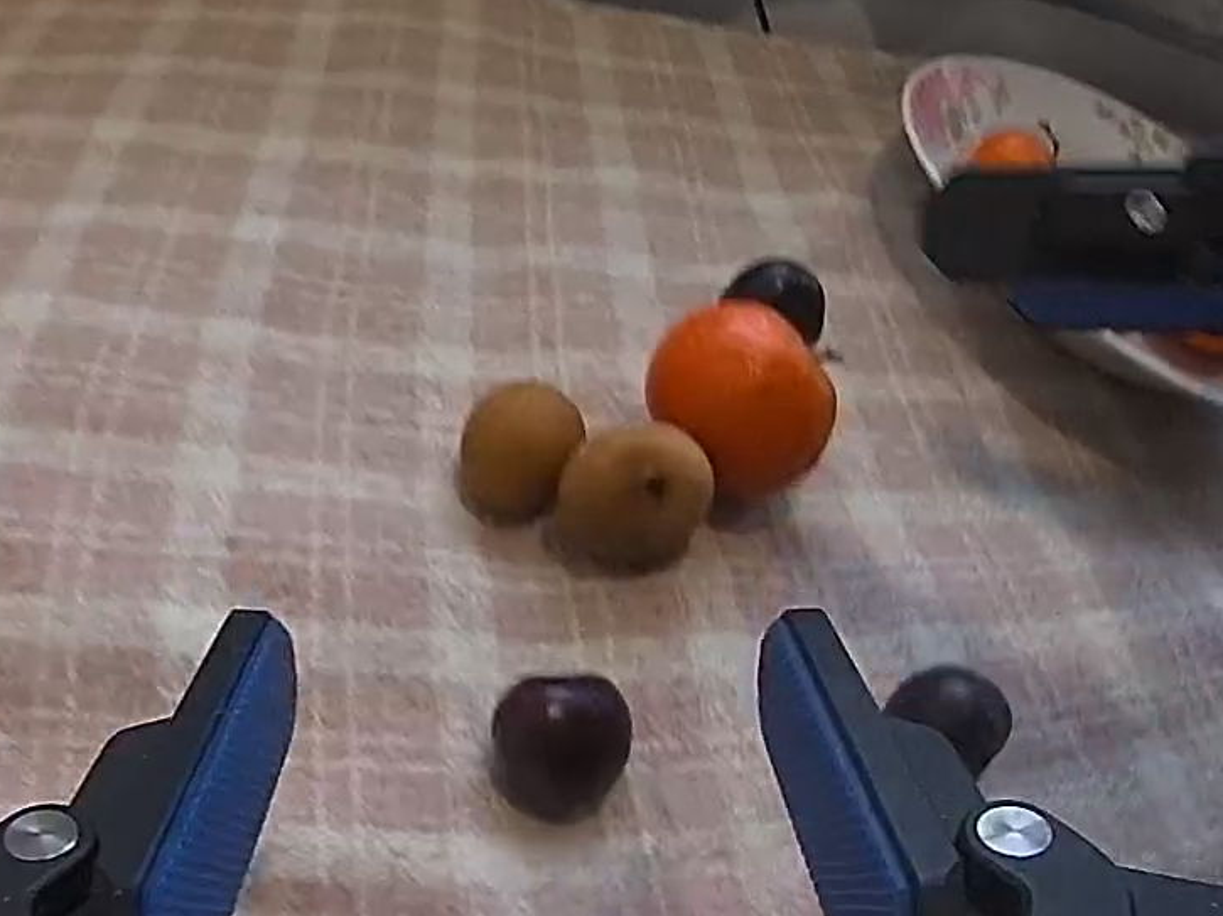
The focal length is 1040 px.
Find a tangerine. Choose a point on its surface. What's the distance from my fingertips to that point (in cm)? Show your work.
Where the fingertips would meet: at (526, 634), depth ~ 13.1 cm
Tangerine: at (739, 380), depth ~ 19.9 cm
Ahead = object depth - fingertip depth = 19.9 - 13.1 = 6.8 cm
Right of the fingertips ~ 4.1 cm
Down from the fingertips ~ -3.2 cm
Total distance = sqrt(ahead**2 + right**2 + down**2) = sqrt(6.8**2 + 4.1**2 + (-3.2)**2) = 8.6 cm
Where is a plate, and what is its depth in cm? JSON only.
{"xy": [965, 98], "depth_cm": 33.8}
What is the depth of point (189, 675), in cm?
16.5
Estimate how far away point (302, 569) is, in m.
0.19
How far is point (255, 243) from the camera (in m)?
0.25
